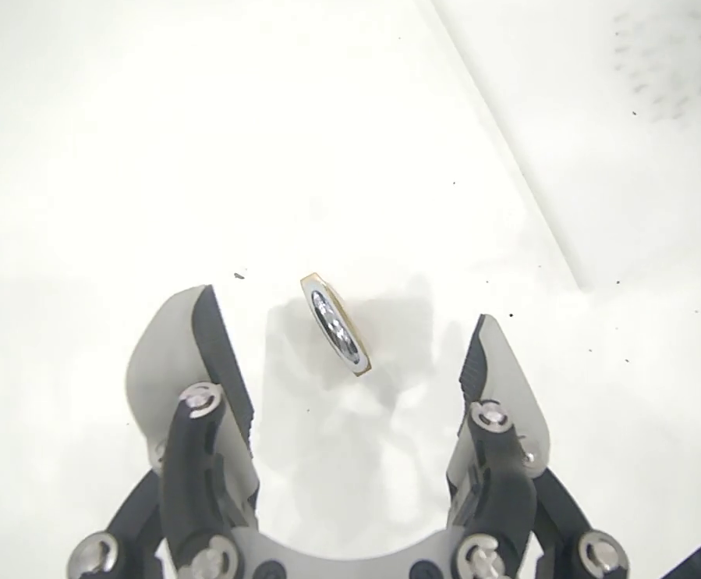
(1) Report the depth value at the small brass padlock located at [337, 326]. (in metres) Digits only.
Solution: 0.150
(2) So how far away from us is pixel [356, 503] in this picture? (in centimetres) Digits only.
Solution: 17.7
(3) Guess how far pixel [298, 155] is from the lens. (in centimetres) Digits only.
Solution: 18.7
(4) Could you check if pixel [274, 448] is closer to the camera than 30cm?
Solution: Yes.
